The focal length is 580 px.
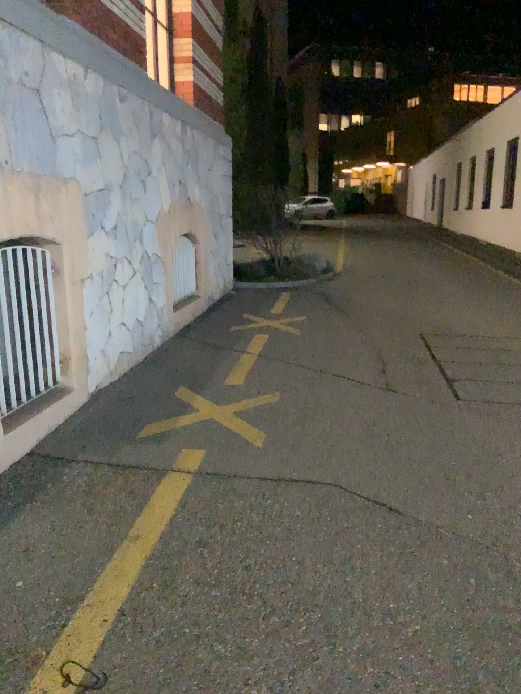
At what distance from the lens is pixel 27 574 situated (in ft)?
7.46

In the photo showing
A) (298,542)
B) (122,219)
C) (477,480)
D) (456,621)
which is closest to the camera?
(456,621)

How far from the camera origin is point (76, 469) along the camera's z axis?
315cm

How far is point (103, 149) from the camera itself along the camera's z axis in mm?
4254

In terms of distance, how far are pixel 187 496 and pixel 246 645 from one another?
104 centimetres

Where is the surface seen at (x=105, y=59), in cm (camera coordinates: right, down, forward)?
(-116, -211, 434)

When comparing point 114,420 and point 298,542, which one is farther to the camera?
point 114,420

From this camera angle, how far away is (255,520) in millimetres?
2703

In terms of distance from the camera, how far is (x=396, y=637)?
6.57ft

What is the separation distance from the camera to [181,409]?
402cm

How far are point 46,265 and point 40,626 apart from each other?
2.22 metres

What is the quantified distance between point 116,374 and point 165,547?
94.7 inches

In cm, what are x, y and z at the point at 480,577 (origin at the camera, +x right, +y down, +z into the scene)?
(89, 96, 233)

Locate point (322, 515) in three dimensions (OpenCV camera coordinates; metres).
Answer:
(0.30, 0.84, 2.76)

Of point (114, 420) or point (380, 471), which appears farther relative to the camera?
point (114, 420)

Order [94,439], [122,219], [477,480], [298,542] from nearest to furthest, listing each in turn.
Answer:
[298,542] → [477,480] → [94,439] → [122,219]

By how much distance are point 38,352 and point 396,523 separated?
2337 millimetres

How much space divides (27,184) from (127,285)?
1613 millimetres

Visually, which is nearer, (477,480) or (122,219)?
(477,480)

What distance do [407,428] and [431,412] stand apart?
15.0 inches

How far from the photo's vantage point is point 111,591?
220 cm

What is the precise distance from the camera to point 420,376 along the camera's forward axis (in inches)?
189

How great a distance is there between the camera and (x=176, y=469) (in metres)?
3.18
